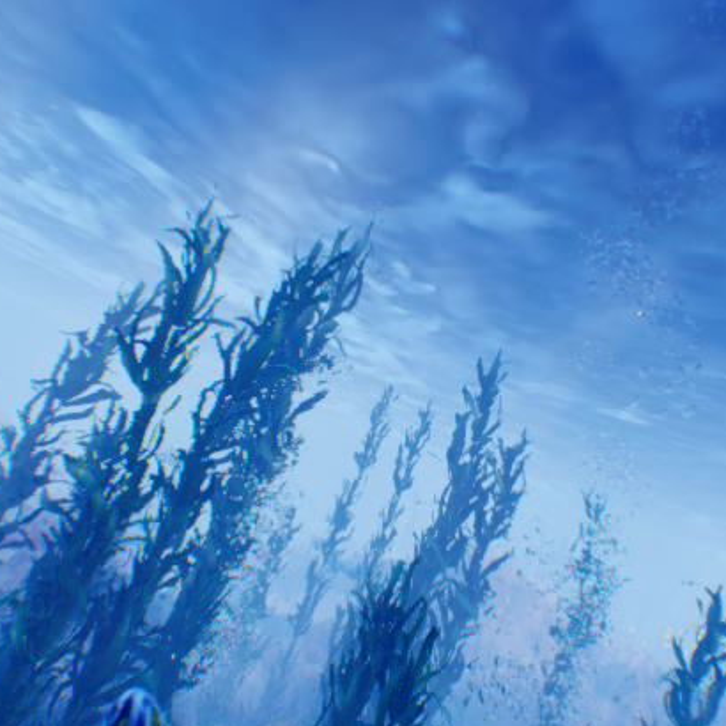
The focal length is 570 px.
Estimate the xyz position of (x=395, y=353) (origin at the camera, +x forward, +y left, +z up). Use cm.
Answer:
(2787, -175, 42)

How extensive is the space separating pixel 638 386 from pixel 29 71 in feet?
66.8

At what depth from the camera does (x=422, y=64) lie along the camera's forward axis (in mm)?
9837

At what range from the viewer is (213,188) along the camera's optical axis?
18226 millimetres

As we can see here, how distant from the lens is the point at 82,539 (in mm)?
5734

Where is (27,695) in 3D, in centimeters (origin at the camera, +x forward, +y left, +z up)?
(558, 313, -315)

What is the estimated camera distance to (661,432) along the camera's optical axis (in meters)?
23.1

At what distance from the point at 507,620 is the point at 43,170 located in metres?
24.2

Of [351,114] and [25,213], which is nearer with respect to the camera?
[351,114]

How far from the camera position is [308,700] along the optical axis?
14974 millimetres

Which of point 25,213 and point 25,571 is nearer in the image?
point 25,571

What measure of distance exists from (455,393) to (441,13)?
2366cm

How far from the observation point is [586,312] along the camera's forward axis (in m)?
15.7

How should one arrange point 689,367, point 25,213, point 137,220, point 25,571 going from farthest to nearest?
point 25,213, point 137,220, point 689,367, point 25,571

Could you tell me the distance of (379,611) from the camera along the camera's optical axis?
18.9 ft

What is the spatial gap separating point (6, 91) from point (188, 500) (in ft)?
54.4

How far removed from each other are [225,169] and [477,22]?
972 centimetres

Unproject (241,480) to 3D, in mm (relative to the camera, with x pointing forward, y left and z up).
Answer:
(8469, 1726, -1747)

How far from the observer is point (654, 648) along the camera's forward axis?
157 ft

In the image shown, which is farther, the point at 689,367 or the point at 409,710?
the point at 689,367

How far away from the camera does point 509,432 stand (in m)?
35.3

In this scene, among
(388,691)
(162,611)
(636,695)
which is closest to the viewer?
(388,691)

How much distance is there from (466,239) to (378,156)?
3.25 m
